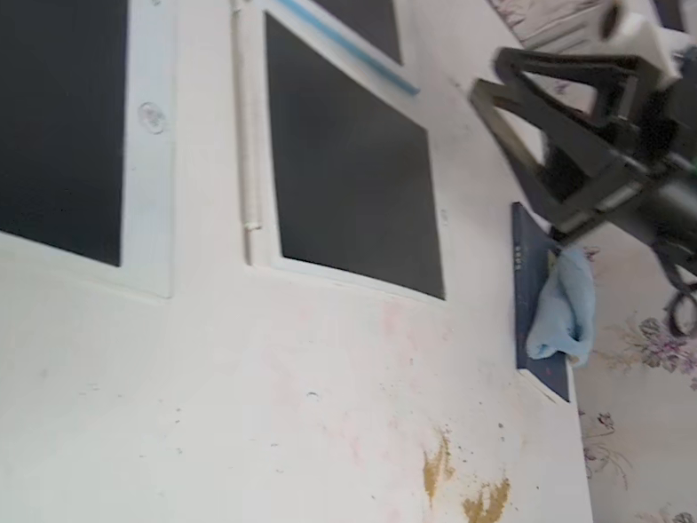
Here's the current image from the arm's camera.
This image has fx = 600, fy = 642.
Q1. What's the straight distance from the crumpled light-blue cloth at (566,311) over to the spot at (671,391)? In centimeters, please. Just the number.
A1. 26.9

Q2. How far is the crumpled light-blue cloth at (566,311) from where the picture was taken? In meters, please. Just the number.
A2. 0.626

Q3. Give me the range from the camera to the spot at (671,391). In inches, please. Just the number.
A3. 30.7

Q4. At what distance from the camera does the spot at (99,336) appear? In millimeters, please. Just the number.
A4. 230

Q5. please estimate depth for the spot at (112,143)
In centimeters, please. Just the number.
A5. 25.7

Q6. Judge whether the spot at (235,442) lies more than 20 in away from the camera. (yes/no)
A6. No.

